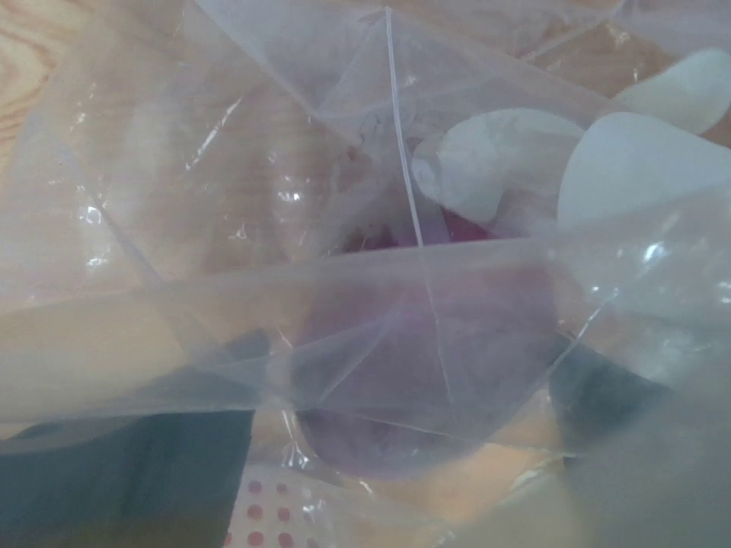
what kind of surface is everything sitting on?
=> It's a light brown surface with a wood grain.
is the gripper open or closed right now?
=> The gripper looks open, with its dark jaws apart.
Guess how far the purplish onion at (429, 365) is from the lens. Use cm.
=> Roughly 12.2 cm from the viewpoint.
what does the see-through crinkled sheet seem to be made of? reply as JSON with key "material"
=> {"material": "plastic"}
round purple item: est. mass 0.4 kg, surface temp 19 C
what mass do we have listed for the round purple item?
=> Its listed mass is 0.4 kg.
